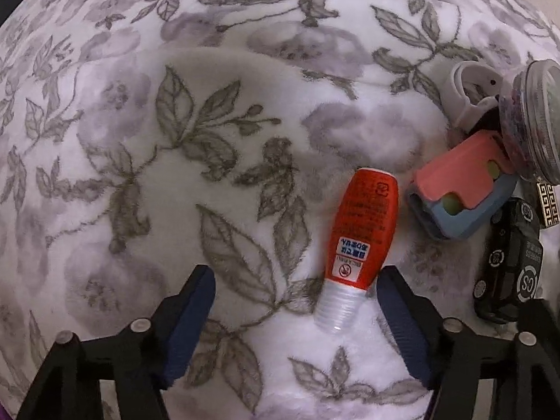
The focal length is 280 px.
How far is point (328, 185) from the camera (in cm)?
14.1
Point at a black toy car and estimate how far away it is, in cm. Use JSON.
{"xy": [506, 282], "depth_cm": 10.7}
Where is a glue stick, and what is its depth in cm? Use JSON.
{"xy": [364, 224], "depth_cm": 11.7}
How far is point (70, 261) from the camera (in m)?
0.128
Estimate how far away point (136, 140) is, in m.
0.146
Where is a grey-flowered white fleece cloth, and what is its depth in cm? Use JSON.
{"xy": [184, 100], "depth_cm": 15.1}
